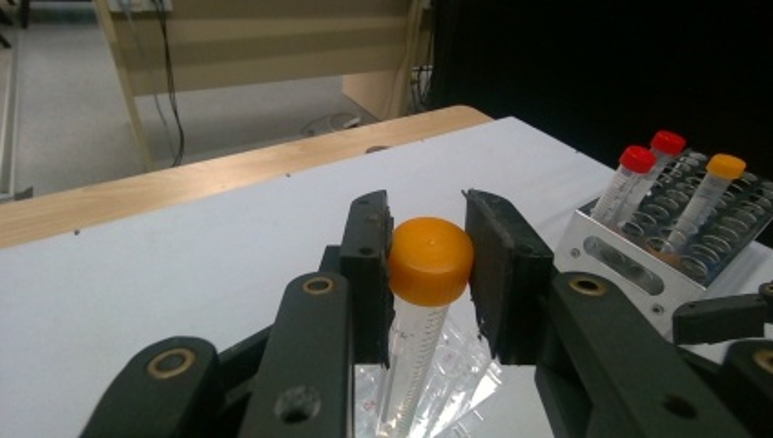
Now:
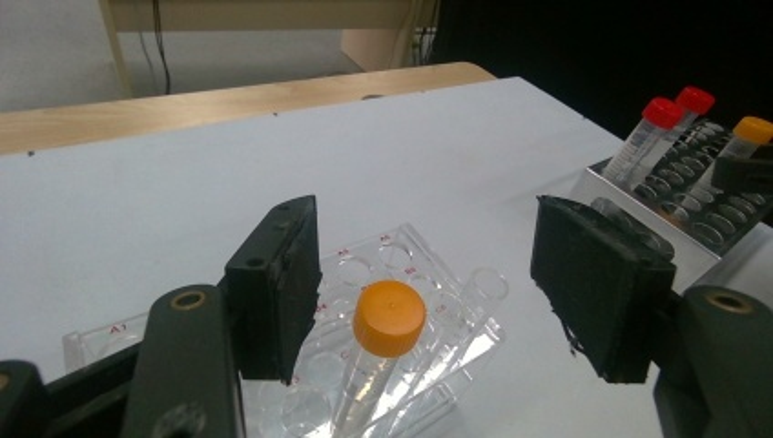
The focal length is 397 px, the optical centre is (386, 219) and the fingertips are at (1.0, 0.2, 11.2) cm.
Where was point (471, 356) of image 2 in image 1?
[479, 399]
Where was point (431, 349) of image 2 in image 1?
[442, 395]
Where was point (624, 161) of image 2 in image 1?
[611, 200]
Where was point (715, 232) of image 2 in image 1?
[700, 263]
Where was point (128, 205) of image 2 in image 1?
[163, 274]
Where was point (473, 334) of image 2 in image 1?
[478, 379]
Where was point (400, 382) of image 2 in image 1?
[417, 425]
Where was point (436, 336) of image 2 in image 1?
[446, 382]
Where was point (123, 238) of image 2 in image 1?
[161, 305]
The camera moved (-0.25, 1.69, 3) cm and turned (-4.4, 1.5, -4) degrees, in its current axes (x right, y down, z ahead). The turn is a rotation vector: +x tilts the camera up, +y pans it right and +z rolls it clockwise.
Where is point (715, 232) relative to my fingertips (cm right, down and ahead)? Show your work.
Same point in image 1: (700, 263)
Lens distortion: small
Without the rotation = (700, 263) rotated by (4.4, -1.5, 4) degrees = (679, 253)
Shift in x = 679 - 715 = -36 px
Pixels from centre = 679 - 386 = 293 px
Depth = (focal length * move right - pixels from centre * move ahead) / shift = (397 * (-0.25) - 293 * 3) / (-36) = (-99.25 - 879) / (-36) = -978.25 / (-36) = 27.2 cm
Right of the camera ≈ 22.8 cm
Down from the camera ≈ 0.9 cm
From the fingertips = (right, down, depth) - fingertips = (22.8, 0.9, 27.2) - (1.0, 0.2, 11.2) = (21.8, 0.7, 16.0) cm
Between the fingers? no
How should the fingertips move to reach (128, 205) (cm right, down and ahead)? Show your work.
Same point in image 1: (163, 274)
Lens distortion: small
Without the rotation = (163, 274) rotated by (4.4, -1.5, 4) degrees = (148, 228)
Shift in y = 228 - 205 = 23 px
Pixels from centre = 228 - 219 = 9 px
Depth = (focal length * move down - pixels from centre * move ahead) / shift = (397 * 1.69 - 9 * 3) / 23 = (670.93 - 27) / 23 = 643.93 / 23 = 28.0 cm
Right of the camera = (x - centre x) * depth / focal length = (128 - 386) * 28.0 / 397 = -18.2 cm
Down from the camera = (y - centre y) * depth / focal length = (205 - 219) * 28.0 / 397 = -1.0 cm
From the fingertips = (right, down, depth) - fingertips = (-18.2, -1.0, 28.0) - (1.0, 0.2, 11.2) = (-19.2, -1.2, 16.8) cm
Between the fingers? no
